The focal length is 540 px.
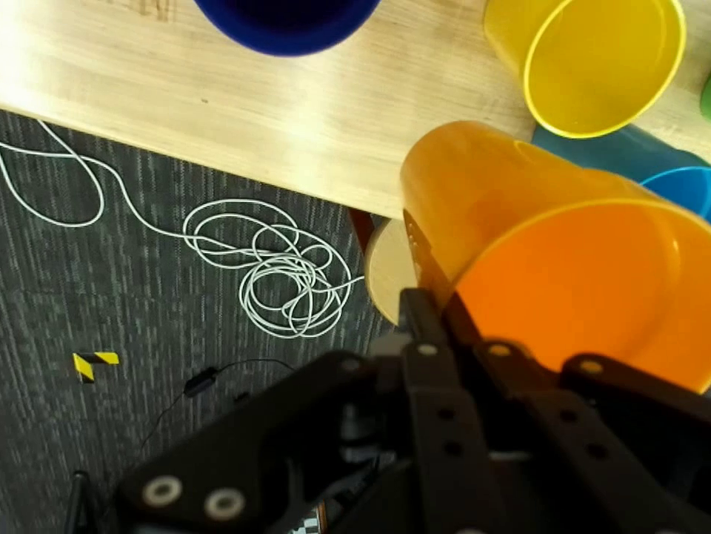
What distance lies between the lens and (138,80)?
1.347ft

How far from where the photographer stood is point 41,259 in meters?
1.632

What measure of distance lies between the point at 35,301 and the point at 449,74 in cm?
172.4

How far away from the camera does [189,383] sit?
1981 mm

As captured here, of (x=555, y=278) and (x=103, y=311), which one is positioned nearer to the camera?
(x=555, y=278)

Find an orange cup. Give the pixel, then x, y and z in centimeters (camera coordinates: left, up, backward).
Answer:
(586, 288), at (-8.7, -0.8, -20.8)

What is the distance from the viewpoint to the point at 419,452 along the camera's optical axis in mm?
86

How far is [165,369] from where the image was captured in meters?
1.935

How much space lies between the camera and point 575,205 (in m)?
0.146

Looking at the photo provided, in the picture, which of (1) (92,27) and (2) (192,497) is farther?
(1) (92,27)

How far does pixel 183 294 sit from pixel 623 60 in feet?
5.234

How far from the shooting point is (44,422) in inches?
80.75

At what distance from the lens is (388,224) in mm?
872

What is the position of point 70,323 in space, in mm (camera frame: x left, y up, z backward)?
(953, -190, -1784)

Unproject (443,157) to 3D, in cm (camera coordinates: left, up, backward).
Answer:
(-3.7, 4.7, -23.3)

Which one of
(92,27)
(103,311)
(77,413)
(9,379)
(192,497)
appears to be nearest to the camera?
(192,497)

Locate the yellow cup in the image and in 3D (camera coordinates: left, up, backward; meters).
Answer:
(602,67), at (-0.157, 0.127, -0.352)

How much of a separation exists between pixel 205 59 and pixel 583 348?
1.110ft

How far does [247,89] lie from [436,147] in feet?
0.741
